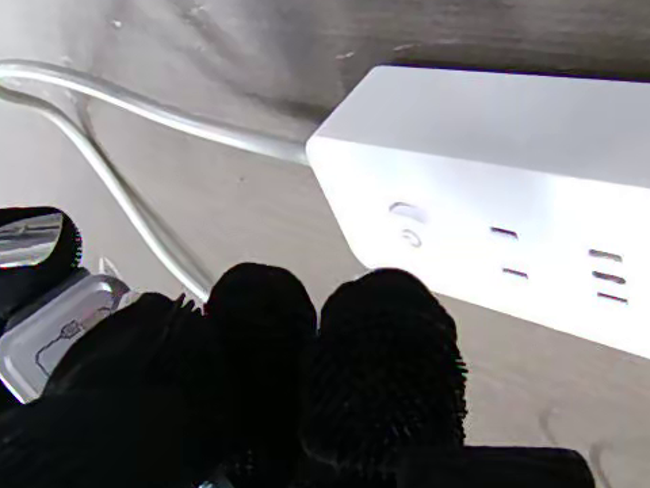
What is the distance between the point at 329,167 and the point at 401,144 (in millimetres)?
28

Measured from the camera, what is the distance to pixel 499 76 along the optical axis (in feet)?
0.538

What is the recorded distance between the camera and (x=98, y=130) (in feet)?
1.182

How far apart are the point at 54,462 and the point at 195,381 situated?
1.00 inches

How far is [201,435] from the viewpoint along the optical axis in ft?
0.289

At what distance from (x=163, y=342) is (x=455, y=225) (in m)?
0.093

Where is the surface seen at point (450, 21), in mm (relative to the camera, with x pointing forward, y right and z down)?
(172, 28, -48)

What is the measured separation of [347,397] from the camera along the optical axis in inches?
3.53

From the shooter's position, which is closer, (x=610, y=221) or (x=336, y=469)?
(x=336, y=469)

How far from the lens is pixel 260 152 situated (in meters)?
0.274

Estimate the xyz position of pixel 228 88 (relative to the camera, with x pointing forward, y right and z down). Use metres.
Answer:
(0.256, -0.032, -0.050)

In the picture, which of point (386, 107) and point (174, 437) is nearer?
point (174, 437)

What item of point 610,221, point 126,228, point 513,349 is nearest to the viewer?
point 610,221

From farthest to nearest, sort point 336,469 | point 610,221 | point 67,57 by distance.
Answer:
point 67,57 > point 610,221 > point 336,469

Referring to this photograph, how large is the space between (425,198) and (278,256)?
16.7cm

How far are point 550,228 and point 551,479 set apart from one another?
0.288 feet

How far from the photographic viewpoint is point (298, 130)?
0.805 feet

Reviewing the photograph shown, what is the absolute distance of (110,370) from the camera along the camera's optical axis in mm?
85

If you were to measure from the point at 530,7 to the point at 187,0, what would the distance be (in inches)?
4.68

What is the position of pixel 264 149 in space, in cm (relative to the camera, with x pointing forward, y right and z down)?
(24.9, -1.9, -3.0)

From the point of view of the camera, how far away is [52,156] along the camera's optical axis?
419mm

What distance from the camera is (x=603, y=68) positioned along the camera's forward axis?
0.502 ft
